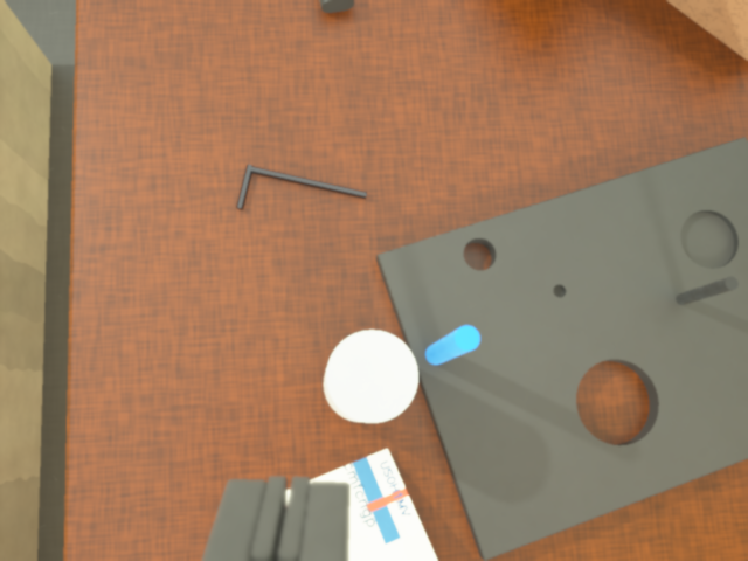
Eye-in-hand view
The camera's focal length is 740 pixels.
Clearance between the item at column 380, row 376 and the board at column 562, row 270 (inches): 0.3
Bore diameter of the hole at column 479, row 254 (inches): 0.6
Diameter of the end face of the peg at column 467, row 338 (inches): 0.3
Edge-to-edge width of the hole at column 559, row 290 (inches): 0.2
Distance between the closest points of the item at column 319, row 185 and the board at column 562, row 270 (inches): 1.1
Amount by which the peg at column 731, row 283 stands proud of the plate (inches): 1.6
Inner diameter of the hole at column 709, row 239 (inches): 1.1
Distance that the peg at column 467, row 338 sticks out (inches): 2.7
